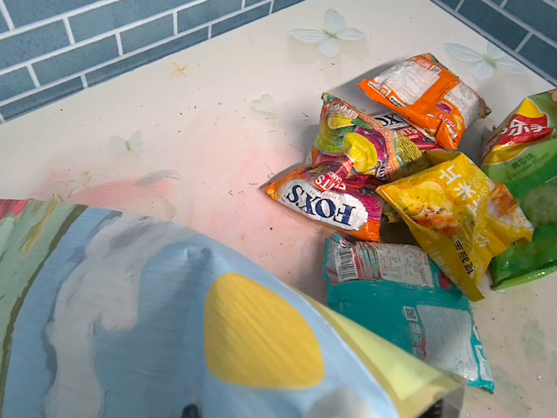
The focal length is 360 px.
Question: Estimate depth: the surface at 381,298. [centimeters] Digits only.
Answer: 35.6

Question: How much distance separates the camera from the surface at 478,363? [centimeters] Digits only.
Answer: 37.3

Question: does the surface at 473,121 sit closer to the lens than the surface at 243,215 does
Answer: No

